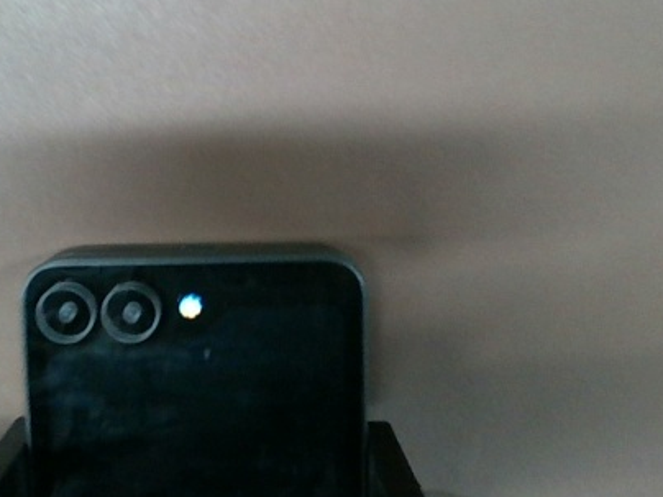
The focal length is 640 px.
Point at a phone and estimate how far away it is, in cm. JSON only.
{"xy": [196, 378], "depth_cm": 13.5}
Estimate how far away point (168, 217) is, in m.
0.14
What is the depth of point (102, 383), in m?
0.14
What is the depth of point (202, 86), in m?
0.14
